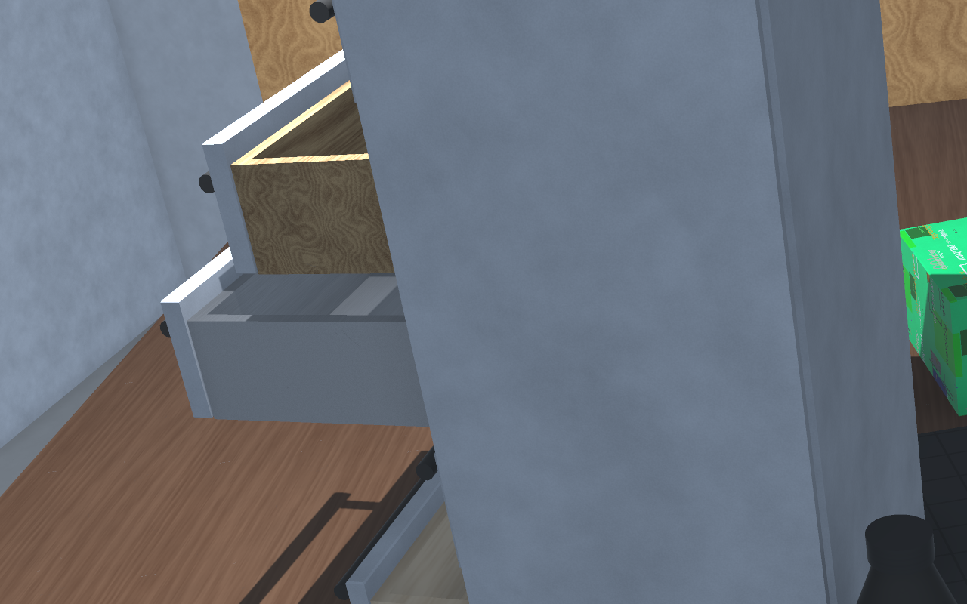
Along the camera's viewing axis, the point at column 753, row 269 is 0.694 meters out.
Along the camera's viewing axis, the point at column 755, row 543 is 0.756 meters out.
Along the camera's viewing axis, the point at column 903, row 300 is 0.920 meters out.
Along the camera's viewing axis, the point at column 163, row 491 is 1.225 meters out.
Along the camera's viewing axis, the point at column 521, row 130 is 0.707 meters out.
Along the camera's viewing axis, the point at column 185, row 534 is 1.157 meters out.
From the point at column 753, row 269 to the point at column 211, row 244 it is 3.588 meters.
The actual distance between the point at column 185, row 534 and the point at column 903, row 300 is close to 0.543 meters.
